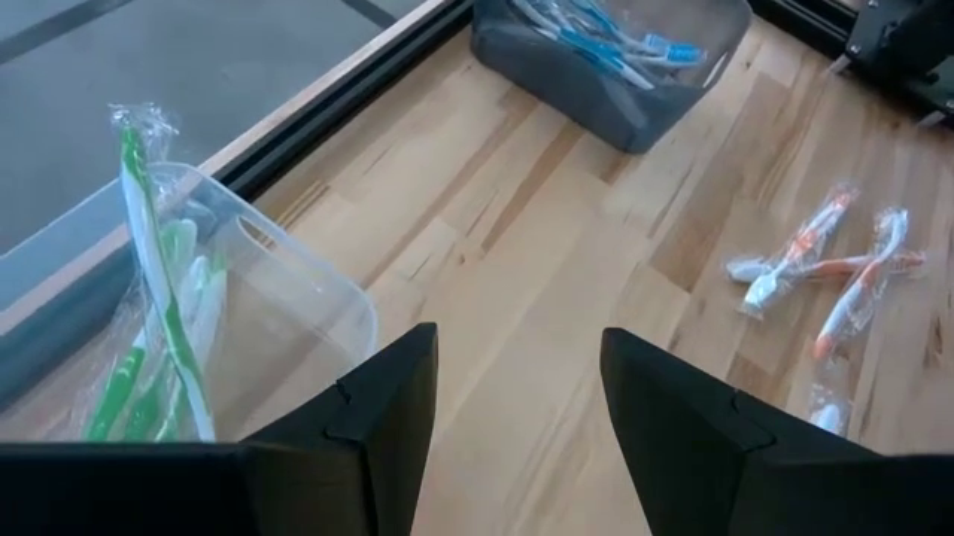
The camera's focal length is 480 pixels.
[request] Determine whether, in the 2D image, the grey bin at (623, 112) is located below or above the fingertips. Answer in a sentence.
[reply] In the 2D image, the grey bin at (623, 112) is above the fingertips.
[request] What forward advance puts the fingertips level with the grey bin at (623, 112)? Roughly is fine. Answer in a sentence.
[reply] Along where the gripper points, the separation between its tips and the grey bin at (623, 112) is 29 cm.
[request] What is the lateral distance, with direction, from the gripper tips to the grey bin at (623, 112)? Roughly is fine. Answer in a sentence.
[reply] Relative to the jaws, the side-to-side position of the grey bin at (623, 112) is 10 cm right.
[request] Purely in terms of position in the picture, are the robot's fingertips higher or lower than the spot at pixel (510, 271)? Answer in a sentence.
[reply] In the picture, the robot's fingertips appear lower than the spot at pixel (510, 271).
